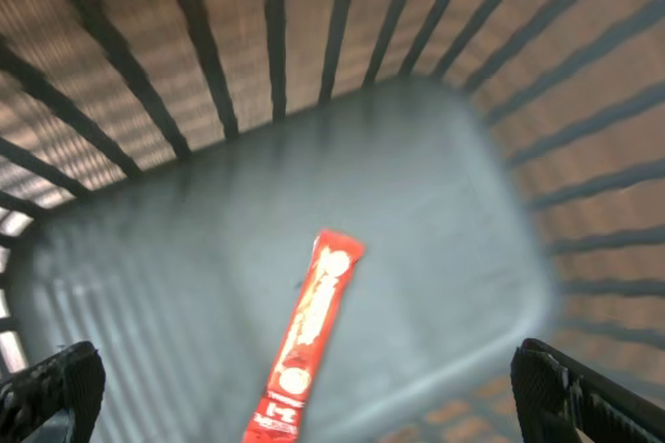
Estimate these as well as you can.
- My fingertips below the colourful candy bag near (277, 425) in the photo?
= no
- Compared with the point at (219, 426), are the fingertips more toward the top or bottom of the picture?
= top
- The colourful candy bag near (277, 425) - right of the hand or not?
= no
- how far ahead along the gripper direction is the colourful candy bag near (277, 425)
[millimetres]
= 113
